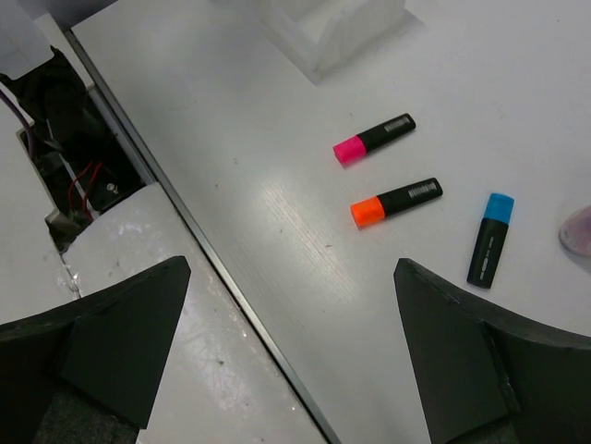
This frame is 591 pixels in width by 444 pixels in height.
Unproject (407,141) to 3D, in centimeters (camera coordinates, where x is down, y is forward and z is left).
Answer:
(-9.6, 44.7, -12.8)

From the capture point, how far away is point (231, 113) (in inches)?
19.30

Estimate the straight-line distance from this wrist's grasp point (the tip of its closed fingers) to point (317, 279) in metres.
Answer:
0.255

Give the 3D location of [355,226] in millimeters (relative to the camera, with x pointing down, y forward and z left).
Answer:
(8, 415, -60)

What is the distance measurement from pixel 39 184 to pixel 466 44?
0.609 meters

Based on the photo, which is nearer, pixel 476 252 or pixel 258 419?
pixel 258 419

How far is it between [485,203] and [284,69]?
12.45 inches

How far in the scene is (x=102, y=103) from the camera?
522 mm

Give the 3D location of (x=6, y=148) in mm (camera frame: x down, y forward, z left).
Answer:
(-100, 508, 421)

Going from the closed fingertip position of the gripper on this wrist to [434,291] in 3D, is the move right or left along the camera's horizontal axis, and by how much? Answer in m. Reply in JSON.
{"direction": "right", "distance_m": 0.043}

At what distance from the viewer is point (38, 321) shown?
82 mm

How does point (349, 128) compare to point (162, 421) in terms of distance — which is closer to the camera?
point (162, 421)

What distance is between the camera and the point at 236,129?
0.480 meters

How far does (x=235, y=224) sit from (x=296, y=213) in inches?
2.91

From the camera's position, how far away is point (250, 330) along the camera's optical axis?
1.258 ft

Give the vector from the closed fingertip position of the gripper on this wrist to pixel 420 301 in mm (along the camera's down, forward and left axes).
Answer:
(7, -33, -44)

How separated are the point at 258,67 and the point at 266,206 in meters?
0.215

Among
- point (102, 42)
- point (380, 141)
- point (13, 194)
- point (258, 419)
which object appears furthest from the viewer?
point (102, 42)

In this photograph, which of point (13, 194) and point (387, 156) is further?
point (13, 194)

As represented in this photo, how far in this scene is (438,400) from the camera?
0.333 ft

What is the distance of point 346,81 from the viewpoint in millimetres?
488

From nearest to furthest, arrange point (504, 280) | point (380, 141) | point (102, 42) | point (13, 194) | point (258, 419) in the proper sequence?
point (258, 419)
point (504, 280)
point (380, 141)
point (13, 194)
point (102, 42)

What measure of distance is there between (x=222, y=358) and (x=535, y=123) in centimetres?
45.4

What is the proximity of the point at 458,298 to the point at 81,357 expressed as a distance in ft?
0.309

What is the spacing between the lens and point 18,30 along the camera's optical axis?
329 millimetres

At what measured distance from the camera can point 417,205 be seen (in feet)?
1.362

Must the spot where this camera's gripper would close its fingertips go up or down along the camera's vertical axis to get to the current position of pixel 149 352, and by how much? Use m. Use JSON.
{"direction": "down", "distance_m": 0.023}
